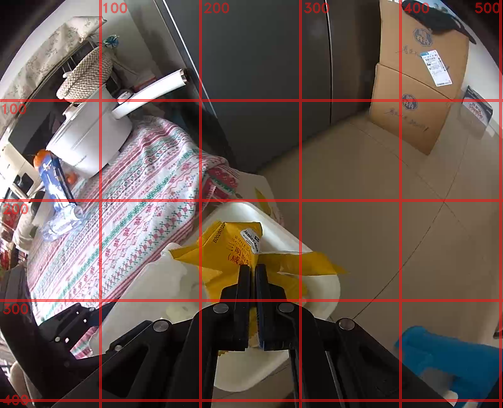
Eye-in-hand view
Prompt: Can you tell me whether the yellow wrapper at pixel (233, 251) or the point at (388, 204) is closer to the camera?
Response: the yellow wrapper at pixel (233, 251)

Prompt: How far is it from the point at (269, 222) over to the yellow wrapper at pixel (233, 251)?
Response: 0.135 m

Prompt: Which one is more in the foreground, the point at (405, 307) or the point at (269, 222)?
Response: the point at (269, 222)

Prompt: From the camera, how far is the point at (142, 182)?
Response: 0.305 m

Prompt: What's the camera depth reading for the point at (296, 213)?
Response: 0.564 m

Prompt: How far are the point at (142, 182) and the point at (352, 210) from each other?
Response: 0.548 m

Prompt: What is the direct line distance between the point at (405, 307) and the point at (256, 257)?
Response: 0.529 m

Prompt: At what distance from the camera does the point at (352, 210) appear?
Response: 0.528 m

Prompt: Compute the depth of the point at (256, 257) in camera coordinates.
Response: 0.124 m

